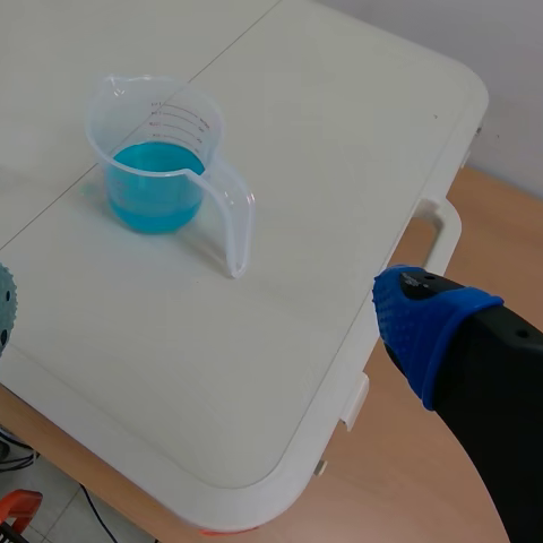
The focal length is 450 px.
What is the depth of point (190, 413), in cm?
29.0
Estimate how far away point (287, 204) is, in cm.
38.5
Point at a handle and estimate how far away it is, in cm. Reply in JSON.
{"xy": [438, 212], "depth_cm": 41.3}
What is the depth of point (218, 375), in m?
0.305
